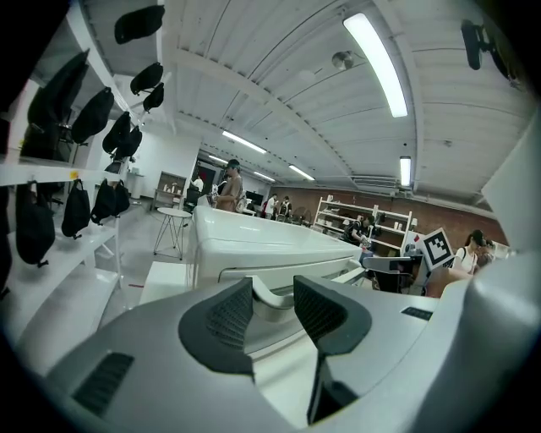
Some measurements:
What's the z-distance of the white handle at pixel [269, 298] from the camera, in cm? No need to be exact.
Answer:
11 centimetres
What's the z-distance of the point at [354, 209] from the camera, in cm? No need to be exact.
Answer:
370 centimetres
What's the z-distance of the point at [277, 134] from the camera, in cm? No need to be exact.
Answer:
288 centimetres
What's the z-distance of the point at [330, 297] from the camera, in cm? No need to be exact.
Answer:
7 centimetres
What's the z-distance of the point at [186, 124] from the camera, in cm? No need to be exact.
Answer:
279 centimetres
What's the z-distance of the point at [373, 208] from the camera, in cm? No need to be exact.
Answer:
322 centimetres
